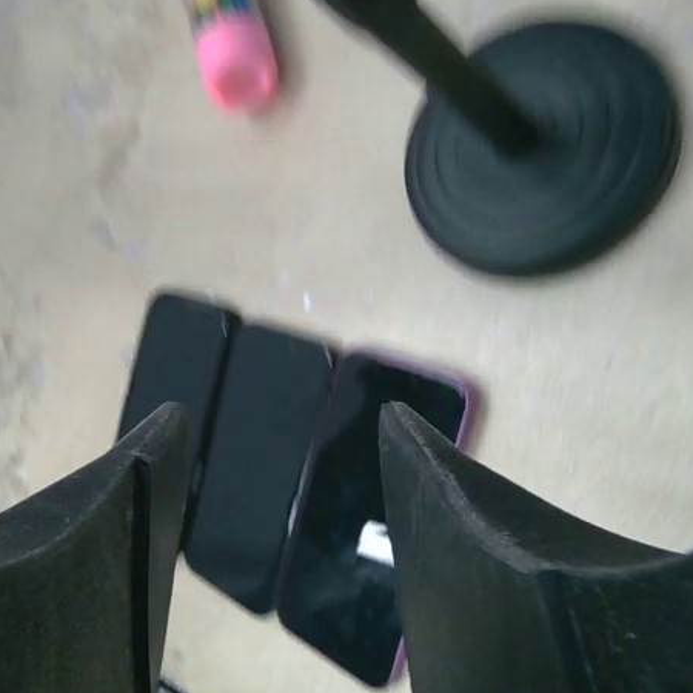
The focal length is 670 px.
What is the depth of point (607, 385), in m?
0.257
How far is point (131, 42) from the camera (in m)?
0.476
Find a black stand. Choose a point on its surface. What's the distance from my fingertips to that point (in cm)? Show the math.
Where the fingertips would meet: at (283, 416), depth ≈ 15.0 cm
Black stand: at (544, 145), depth ≈ 26.6 cm
Forward = object depth - fingertip depth = 26.6 - 15.0 = 11.6 cm
Right of the fingertips ≈ 10.3 cm
Down from the fingertips ≈ -9.6 cm
Distance = sqrt(forward^2 + right^2 + down^2) = sqrt(11.6^2 + 10.3^2 + (-9.6)^2) = 18.2 cm
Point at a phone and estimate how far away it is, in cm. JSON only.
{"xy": [339, 576], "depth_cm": 31.5}
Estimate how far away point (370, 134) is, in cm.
33.9
